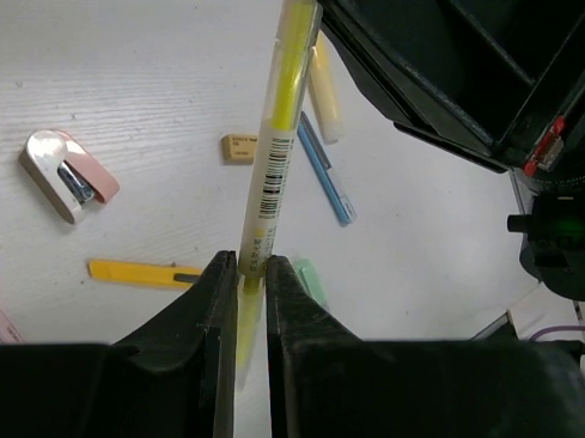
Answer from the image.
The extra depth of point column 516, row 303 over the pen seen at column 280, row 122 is 57cm.
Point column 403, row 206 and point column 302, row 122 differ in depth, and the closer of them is point column 302, row 122.
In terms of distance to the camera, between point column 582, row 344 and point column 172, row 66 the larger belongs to point column 582, row 344.
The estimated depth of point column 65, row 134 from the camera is 31cm.
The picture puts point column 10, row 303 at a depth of 30cm.
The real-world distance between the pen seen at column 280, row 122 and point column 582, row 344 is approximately 50cm.
